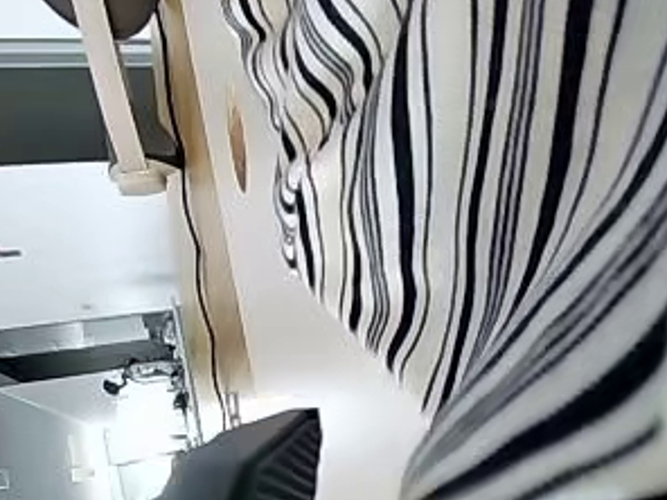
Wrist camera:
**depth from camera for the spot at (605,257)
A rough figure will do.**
The z-distance from the camera to the spot at (605,257) is 0.06 m.

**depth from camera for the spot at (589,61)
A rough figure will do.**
The z-distance from the camera to the spot at (589,61) is 0.07 m.

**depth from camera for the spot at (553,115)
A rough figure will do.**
The z-distance from the camera to the spot at (553,115) is 0.08 m.

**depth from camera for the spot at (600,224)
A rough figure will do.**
The z-distance from the camera to the spot at (600,224) is 0.07 m.

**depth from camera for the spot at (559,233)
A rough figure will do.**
The z-distance from the camera to the spot at (559,233) is 0.07 m.

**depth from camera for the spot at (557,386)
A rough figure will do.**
The z-distance from the camera to the spot at (557,386) is 0.06 m.

